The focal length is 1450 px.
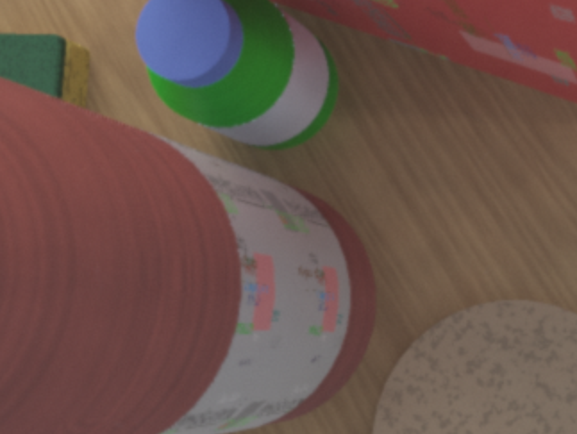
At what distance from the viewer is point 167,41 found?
0.446m

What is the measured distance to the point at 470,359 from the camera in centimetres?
50.7

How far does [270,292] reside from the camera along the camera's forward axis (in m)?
0.398

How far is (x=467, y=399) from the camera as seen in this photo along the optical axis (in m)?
0.506

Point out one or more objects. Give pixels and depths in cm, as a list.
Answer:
- bottle [24, 284]: 28.3 cm

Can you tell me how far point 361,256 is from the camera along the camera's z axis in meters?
0.514
